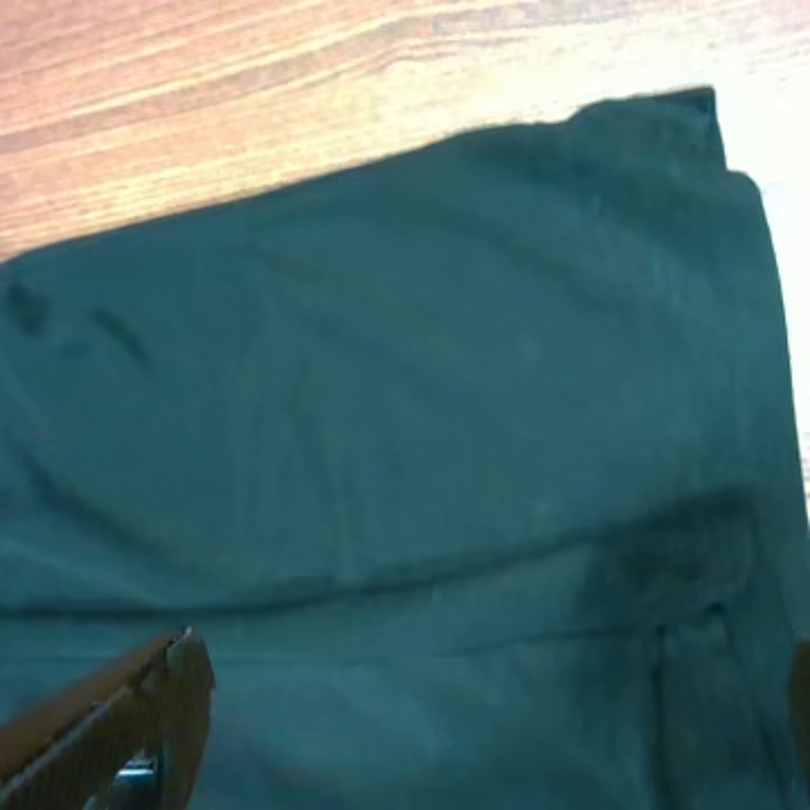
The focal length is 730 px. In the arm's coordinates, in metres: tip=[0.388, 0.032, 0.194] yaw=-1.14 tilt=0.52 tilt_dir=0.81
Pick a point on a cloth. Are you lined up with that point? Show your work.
Cloth: pixel (356, 419)
Spot straight below the gripper: (605, 514)
Gap right in the picture: about -0.108 m
Gap up in the picture: about 0.039 m
Picture right, in the arm's axes = (cos(yaw), sin(yaw)) = (cos(-1.14), sin(-1.14)) = (0.418, -0.909)
Picture up, in the arm's axes = (-sin(yaw), cos(yaw)) = (0.909, 0.418)
Move = gap right * picture right + gap up * picture up = -0.108 * (0.418, -0.909) + 0.039 * (0.909, 0.418) = (-0.010, 0.114) m
Target = tip + move = (0.388, 0.032) + (-0.010, 0.114) = (0.378, 0.146) m
Length of the move = sqrt((-0.010)^2 + 0.114^2) = 0.114 m
Lined up (within 0.02 m)? 0.114 >= 0.02, so no
